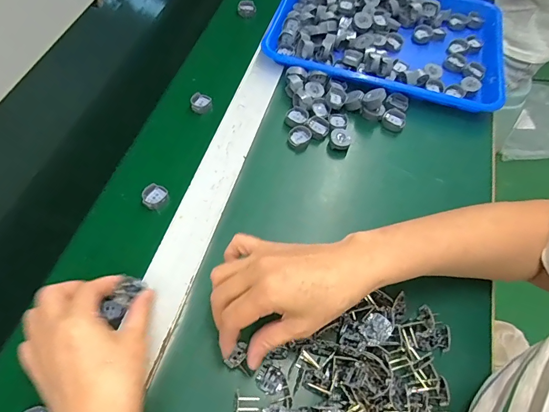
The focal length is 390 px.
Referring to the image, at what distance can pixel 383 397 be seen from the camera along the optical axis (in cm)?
33.9

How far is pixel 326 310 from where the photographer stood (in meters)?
0.305

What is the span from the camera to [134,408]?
10.42 inches

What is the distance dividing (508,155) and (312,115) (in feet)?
4.060

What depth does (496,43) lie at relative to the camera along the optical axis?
593mm

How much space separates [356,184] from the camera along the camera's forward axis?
0.479 m

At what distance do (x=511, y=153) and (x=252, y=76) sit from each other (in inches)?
49.59

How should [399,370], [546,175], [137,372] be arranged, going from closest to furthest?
[137,372] < [399,370] < [546,175]

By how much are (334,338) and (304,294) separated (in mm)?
101

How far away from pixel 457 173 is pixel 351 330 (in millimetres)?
249

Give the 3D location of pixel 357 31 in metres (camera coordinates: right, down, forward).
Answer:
(0.118, -0.251, 0.566)

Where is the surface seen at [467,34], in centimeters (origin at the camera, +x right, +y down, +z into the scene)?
(29.4, -26.2, 60.6)

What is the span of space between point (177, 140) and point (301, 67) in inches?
9.46

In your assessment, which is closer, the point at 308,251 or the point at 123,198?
the point at 308,251

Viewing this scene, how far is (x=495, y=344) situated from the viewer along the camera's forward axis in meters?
0.505

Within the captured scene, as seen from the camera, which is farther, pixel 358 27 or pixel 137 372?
pixel 358 27

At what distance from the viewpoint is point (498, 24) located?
60.0 centimetres

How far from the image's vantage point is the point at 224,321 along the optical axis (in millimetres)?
312

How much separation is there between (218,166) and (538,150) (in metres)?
1.432

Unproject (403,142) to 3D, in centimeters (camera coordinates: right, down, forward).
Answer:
(16.5, -8.2, 50.9)

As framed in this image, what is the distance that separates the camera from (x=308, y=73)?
52.8cm

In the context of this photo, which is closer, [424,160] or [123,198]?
[424,160]

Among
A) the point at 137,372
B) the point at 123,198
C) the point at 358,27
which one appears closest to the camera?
the point at 137,372
